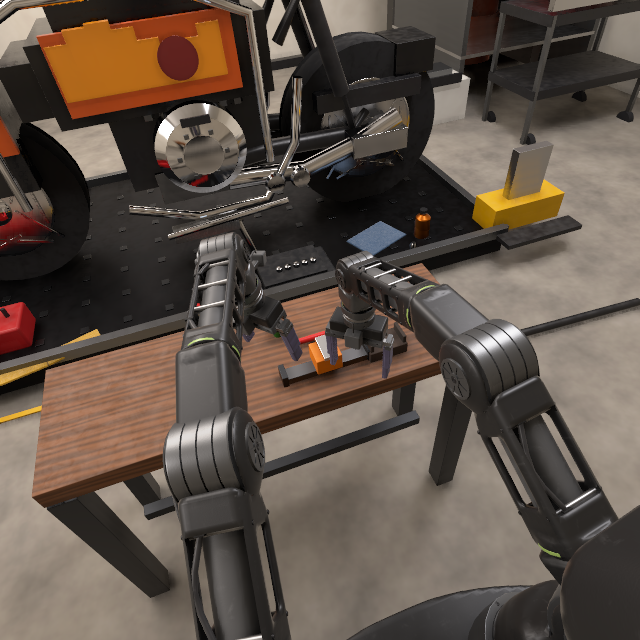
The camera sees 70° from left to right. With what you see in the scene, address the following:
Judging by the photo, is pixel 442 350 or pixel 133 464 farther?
pixel 133 464

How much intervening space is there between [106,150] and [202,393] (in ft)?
15.134

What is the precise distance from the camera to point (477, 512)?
1.725m

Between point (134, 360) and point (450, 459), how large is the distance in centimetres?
114.5

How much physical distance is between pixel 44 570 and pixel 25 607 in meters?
0.119

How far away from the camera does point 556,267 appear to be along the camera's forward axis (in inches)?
105.94

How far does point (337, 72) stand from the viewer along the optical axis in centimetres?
239.6

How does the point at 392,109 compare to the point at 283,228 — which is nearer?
the point at 392,109

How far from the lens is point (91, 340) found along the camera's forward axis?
2.243 metres

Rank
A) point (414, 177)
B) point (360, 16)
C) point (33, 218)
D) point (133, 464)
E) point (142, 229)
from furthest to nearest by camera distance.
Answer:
point (360, 16) > point (414, 177) > point (142, 229) > point (33, 218) > point (133, 464)

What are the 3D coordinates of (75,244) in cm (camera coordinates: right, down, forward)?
(-144.2, -44.5, 269.8)

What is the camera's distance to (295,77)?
228.2 cm

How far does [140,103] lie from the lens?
2137 millimetres

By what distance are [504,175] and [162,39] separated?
2.577 metres

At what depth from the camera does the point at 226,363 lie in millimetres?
519

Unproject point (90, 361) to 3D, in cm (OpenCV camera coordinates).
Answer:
(-66.4, 12.0, 132.3)

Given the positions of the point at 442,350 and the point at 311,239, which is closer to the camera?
the point at 442,350

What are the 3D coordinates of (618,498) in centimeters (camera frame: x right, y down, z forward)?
(112.6, 67.3, 172.5)

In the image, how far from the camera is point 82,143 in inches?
177.59

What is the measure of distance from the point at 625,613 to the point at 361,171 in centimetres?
305.3

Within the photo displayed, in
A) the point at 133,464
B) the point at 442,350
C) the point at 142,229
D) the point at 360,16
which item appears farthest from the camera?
the point at 360,16

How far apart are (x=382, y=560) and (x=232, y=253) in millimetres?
1395

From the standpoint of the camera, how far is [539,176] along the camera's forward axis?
104.26 inches
